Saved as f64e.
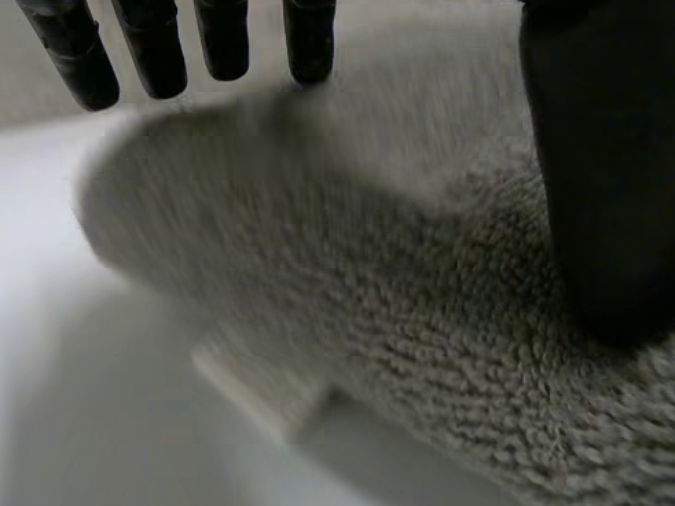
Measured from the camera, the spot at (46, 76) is 21 inches away.
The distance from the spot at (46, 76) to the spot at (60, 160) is 5 inches.
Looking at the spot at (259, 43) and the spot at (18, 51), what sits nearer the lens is the spot at (18, 51).
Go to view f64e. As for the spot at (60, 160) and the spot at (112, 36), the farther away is the spot at (112, 36).
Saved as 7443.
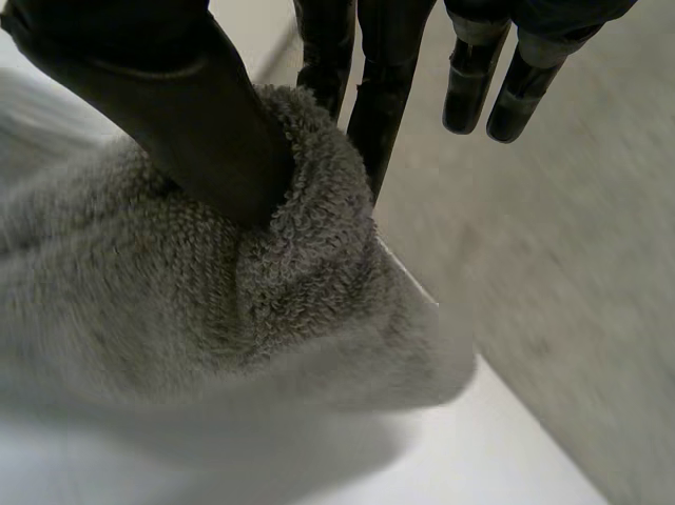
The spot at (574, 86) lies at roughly 22 inches from the camera.
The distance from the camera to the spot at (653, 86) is 20 inches.
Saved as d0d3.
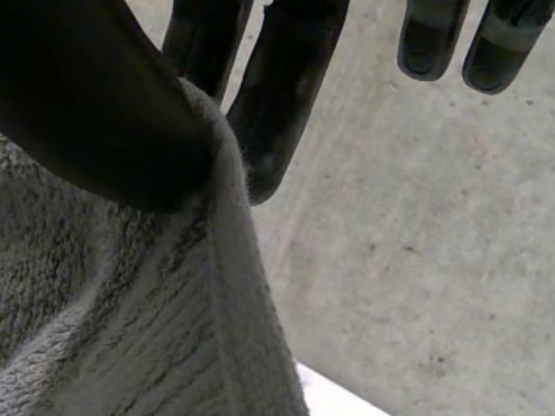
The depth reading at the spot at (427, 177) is 26 inches.
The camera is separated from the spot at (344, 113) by 27 inches.
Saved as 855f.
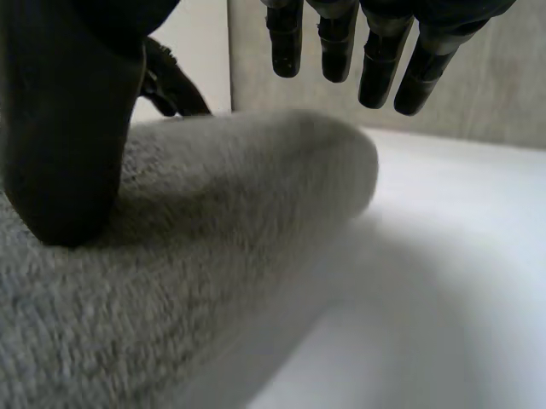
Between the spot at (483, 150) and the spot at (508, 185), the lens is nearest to the spot at (508, 185).
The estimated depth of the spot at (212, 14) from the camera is 31 inches.
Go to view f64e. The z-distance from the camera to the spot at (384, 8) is 29 inches.
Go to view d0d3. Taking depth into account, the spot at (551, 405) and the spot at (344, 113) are 14 inches apart.
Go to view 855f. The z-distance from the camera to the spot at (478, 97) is 20 inches.
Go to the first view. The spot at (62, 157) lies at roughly 19 inches from the camera.
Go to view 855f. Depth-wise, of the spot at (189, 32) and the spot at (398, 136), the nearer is the spot at (398, 136).
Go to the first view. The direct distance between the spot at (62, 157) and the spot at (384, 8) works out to 19 inches.
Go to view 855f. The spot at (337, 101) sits 27 inches from the camera.
